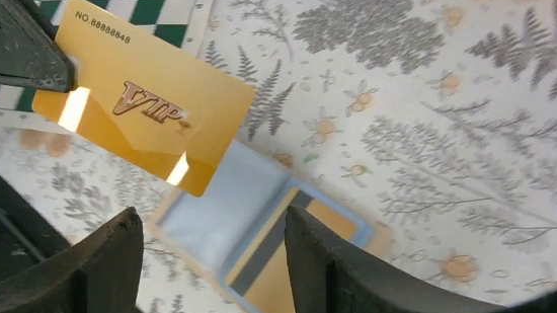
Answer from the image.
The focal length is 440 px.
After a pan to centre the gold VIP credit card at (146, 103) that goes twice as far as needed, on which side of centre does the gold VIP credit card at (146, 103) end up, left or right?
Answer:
Right
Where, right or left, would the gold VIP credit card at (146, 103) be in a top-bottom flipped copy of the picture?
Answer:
Left
